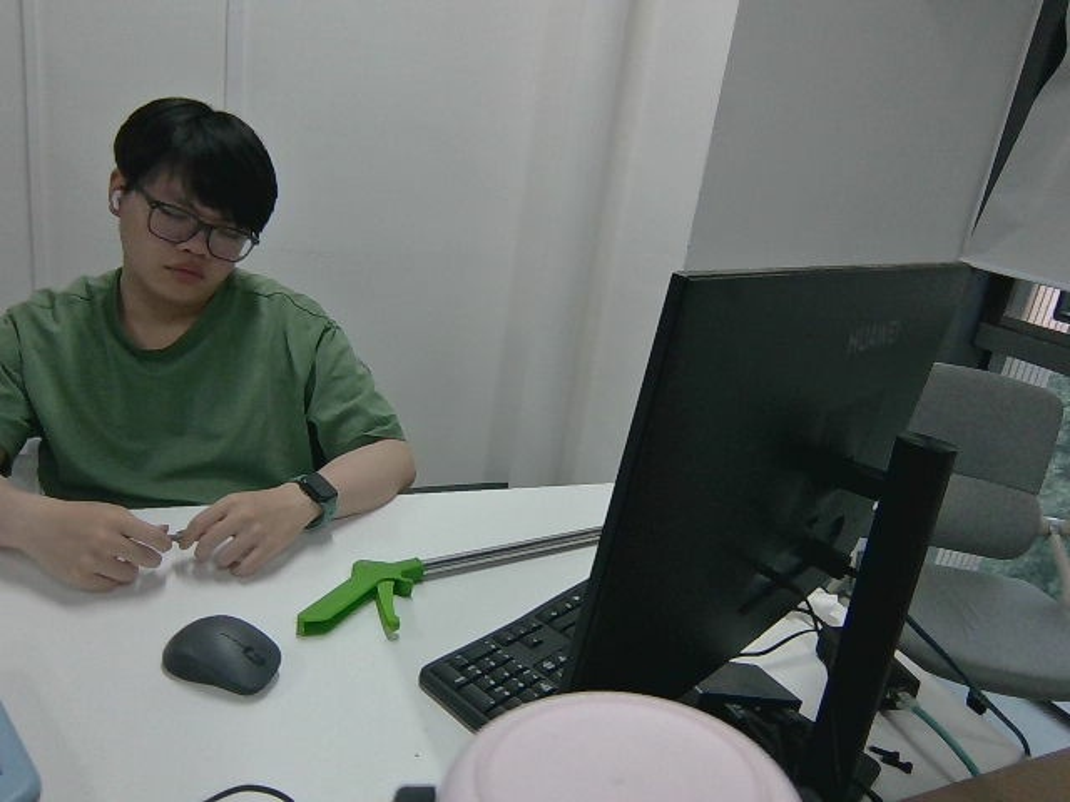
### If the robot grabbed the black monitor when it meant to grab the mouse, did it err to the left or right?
Right.

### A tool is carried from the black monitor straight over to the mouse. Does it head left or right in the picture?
Left.

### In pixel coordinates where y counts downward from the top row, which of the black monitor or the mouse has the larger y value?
The mouse.

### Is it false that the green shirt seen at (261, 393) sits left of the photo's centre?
No.

